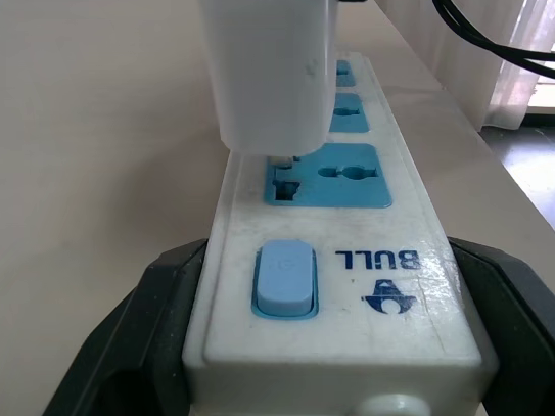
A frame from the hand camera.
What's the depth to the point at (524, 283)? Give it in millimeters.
Somewhere near 70 millimetres.
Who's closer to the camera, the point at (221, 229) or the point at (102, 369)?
The point at (102, 369) is closest.
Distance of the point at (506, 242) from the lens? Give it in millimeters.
138 millimetres from the camera.
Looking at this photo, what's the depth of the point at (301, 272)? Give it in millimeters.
It's about 78 millimetres away.
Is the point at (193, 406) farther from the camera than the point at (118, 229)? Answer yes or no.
no
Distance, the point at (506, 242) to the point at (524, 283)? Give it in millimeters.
My estimate is 77 millimetres.
